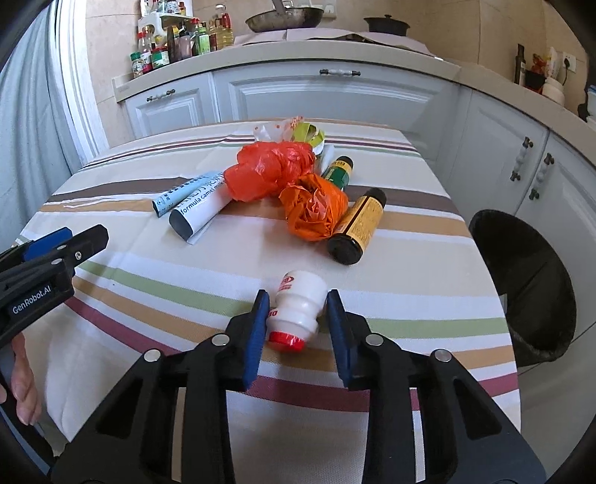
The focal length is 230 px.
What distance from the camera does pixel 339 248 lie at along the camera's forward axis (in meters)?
0.14

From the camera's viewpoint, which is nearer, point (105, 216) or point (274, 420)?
point (274, 420)

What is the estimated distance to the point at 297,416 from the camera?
0.277ft

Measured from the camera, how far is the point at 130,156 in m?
0.34

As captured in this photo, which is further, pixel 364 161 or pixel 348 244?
pixel 364 161

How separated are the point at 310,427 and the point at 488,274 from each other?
0.529 feet

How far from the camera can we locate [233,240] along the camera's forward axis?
168 millimetres

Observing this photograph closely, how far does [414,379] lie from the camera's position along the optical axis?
0.06 meters

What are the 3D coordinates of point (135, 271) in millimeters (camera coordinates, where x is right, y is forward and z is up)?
(-129, 146, -24)

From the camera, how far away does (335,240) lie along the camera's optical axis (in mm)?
139

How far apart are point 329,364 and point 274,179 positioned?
12.7 cm

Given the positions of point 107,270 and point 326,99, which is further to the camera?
point 326,99

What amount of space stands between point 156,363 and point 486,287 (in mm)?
197

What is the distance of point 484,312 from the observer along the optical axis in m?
0.11

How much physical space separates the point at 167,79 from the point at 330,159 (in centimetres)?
71.5

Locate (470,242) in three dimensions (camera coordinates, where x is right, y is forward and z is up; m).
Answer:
(0.146, 0.156, -0.002)

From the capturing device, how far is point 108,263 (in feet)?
0.50

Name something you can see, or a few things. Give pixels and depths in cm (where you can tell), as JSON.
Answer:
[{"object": "red cap", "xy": [286, 340], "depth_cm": 9.8}, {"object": "orange bag", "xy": [312, 207], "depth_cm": 13.6}, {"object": "green bottle", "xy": [336, 171], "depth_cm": 19.2}, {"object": "red bag", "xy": [268, 169], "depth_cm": 15.3}, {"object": "yellow label", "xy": [355, 227], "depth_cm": 14.0}, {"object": "black trash bin", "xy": [520, 283]}]
